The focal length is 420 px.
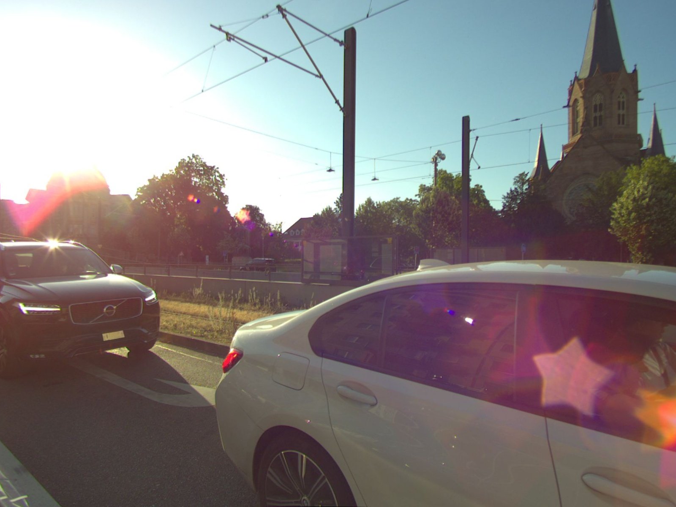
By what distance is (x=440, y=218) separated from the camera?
3491 centimetres

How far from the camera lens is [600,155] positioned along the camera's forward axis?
78358 mm

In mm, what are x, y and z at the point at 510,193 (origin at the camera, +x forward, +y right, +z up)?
(68913, 27594, 9404)

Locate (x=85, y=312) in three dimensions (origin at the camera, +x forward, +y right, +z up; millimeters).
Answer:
(5189, -3191, -719)

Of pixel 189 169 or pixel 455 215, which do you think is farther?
pixel 189 169

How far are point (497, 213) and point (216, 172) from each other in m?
49.6

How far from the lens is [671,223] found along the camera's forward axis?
26.4 meters

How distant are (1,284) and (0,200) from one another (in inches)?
1430

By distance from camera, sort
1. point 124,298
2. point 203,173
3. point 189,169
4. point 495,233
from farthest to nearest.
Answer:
point 203,173
point 189,169
point 495,233
point 124,298

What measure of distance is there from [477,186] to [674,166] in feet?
91.6

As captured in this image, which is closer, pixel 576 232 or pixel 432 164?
pixel 432 164

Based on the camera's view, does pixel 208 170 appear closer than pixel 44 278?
No

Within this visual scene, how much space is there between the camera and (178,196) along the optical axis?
73.4m

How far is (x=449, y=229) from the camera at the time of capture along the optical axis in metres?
35.9

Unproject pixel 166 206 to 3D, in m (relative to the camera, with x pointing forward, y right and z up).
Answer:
(74.13, -30.73, 8.14)

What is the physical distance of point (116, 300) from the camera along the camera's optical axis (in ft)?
17.7

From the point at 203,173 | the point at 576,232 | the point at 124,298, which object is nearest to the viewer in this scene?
the point at 124,298

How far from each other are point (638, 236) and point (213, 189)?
62054mm

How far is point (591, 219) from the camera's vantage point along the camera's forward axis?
5991 cm

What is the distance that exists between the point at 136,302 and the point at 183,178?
71.3 metres

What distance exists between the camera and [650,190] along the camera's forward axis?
26986 millimetres

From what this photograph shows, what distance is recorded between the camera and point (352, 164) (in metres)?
11.1

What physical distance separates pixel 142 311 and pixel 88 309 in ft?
2.22
